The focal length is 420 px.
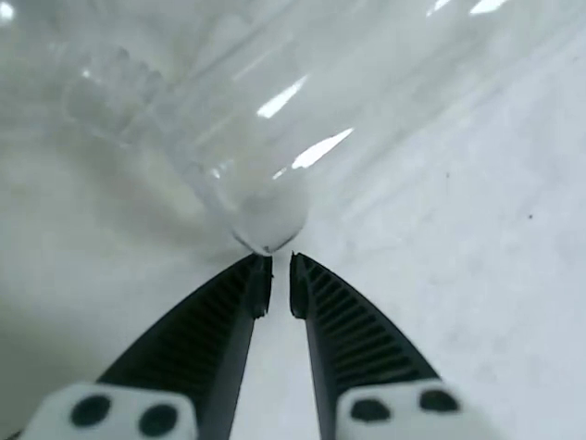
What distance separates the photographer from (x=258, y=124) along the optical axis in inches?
4.79

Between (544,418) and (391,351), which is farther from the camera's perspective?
(544,418)

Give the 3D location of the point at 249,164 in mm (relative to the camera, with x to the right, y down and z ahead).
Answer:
(-13, -17, 125)

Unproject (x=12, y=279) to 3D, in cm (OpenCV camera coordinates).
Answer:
(-8.4, 1.8, 12.6)

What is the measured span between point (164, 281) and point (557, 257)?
133 millimetres

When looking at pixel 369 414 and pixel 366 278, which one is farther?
pixel 366 278

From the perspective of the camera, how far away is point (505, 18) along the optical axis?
122 mm

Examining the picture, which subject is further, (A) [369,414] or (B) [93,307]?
(B) [93,307]

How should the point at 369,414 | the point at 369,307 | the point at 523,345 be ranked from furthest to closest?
the point at 523,345 > the point at 369,307 > the point at 369,414

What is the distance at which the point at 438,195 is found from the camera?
13.3 centimetres

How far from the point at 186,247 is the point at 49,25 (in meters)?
0.069

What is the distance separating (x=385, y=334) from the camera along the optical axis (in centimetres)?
9.7

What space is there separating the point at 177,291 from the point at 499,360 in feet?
0.385

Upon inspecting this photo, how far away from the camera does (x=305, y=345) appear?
0.144 metres

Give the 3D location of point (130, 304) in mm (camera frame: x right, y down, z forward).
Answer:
(-51, 26, 132)

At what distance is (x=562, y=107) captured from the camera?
13.0 centimetres

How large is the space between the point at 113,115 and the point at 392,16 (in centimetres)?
8.3

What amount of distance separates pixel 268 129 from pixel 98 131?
1.86 inches

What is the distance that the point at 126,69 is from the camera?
0.114 metres

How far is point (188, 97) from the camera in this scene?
11.8cm

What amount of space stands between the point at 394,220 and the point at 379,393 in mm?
66

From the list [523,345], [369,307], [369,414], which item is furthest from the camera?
[523,345]

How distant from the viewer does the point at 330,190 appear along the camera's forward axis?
0.424 feet
